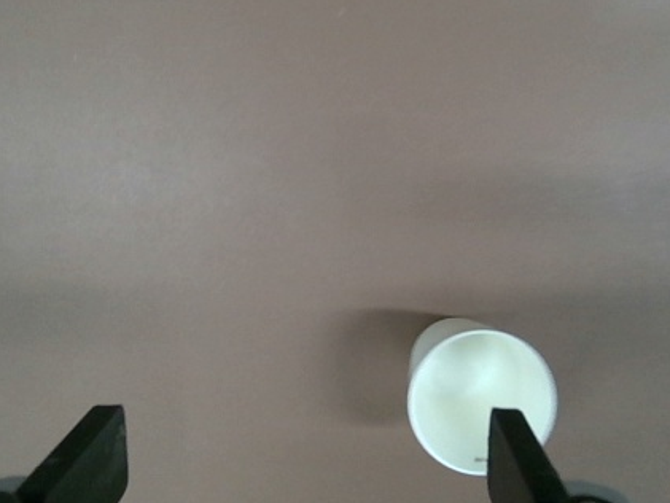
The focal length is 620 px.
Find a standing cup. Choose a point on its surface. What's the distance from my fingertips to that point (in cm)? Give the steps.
Where the fingertips would meet: at (306, 440), depth: about 16.4 cm
Standing cup: at (483, 395), depth: about 39.8 cm
Ahead = object depth - fingertip depth = 39.8 - 16.4 = 23.4 cm
Right of the fingertips: about 9.9 cm
Down from the fingertips: about 5.9 cm
Total distance = sqrt(ahead^2 + right^2 + down^2) = sqrt(23.4^2 + 9.9^2 + 5.9^2) = 26.1 cm
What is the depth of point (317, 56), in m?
0.401
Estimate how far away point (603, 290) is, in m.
0.405
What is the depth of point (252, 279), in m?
0.405
